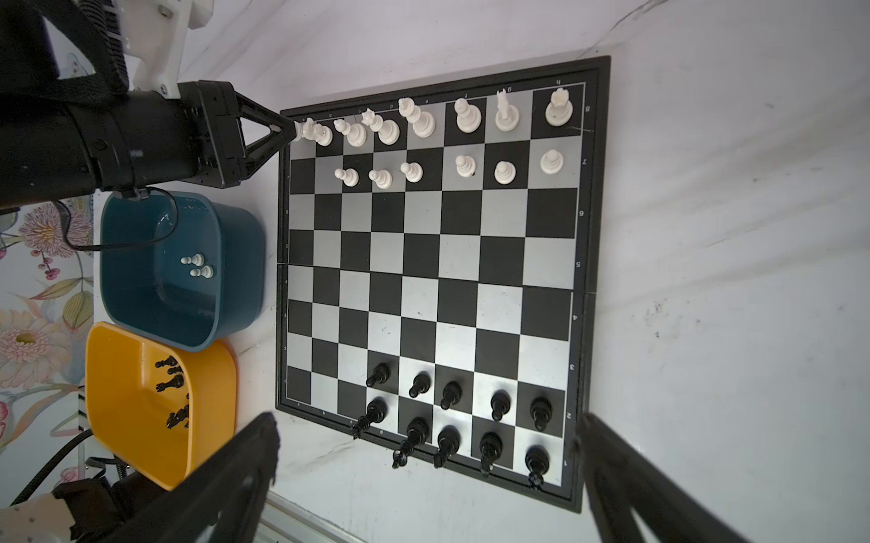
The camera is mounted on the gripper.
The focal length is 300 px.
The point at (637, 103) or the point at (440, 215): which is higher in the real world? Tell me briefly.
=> The one that's higher is the point at (440, 215).
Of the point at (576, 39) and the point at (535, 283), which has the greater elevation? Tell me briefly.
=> The one that's higher is the point at (535, 283).
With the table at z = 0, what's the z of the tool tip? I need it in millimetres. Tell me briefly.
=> To bring its tips level with the table, the hand must descend 189 mm.
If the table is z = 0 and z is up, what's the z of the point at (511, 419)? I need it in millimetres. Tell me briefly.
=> Measured up from the table, the point at (511, 419) is at 21 mm.
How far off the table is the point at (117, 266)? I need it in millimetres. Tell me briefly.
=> Measured up from the table, the point at (117, 266) is at 50 mm.
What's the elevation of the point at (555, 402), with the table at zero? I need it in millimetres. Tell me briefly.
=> Relative to the table, the height of the point at (555, 402) is 21 mm.
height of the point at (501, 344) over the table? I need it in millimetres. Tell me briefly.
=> The point at (501, 344) is 21 mm above the table.
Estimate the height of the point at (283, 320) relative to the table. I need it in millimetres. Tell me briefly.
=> Measured up from the table, the point at (283, 320) is at 21 mm.
